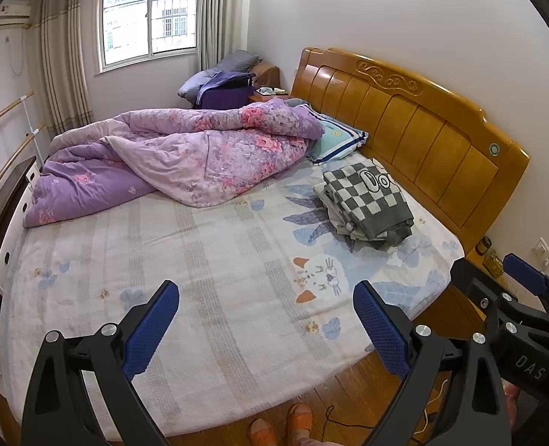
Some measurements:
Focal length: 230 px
Tell me the distance between the camera and pixel (261, 145).

0.99 meters

How long would a straight line from pixel (413, 122) to pixel (261, 145) be?

0.80 meters

So how far away from us is pixel (208, 369) in this picture?

0.48 meters

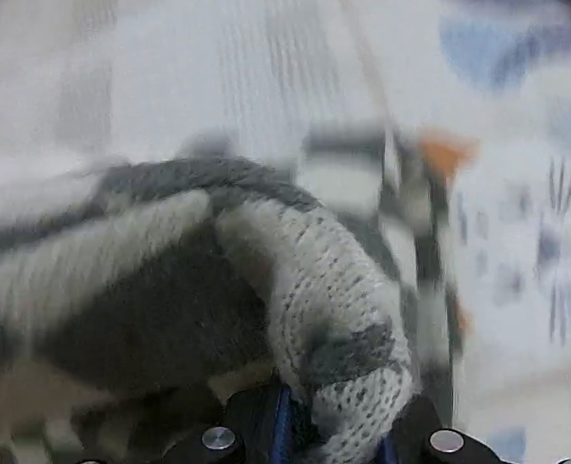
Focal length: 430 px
Tell me the distance between the camera and pixel (563, 268).

0.28 meters

How long would a straight line from pixel (554, 315) to pixel (145, 152) be?

0.35 meters

So how far away from us is pixel (554, 315) in this picture?

0.27 meters

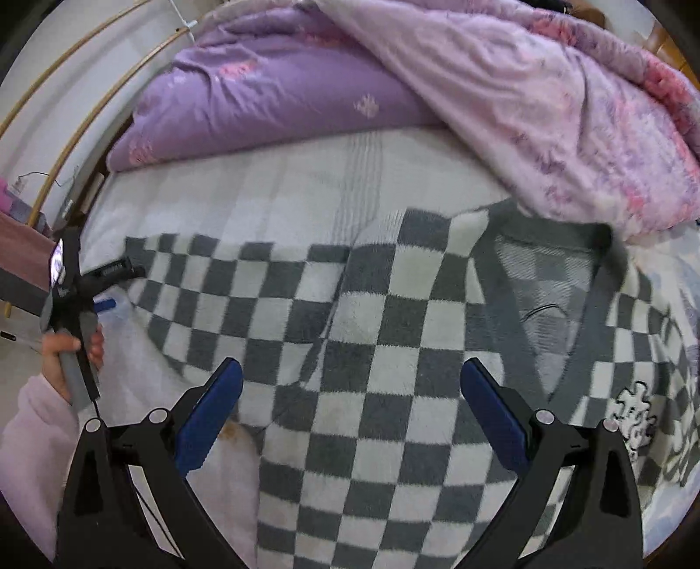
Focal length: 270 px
Tell me the distance between the camera and pixel (342, 165).

0.37 meters

How long would a straight line from pixel (121, 373) to pixel (368, 251) be?

0.43 meters

So how far away from us is pixel (484, 187) in this picture?

0.32 meters

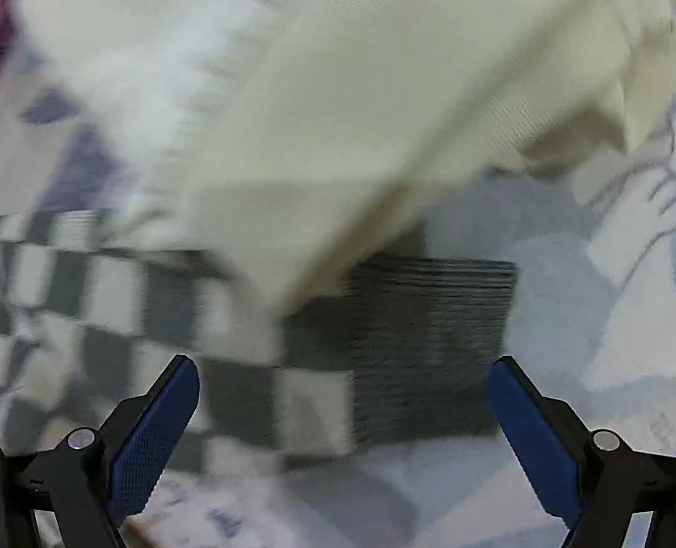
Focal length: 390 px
Tell me the distance between the camera and pixel (425, 484).

0.18 meters

How long would a straight line from pixel (478, 542) to pixel (380, 463) be?

0.08 meters

So how far away from us is pixel (329, 523) in this picture?

0.20 meters

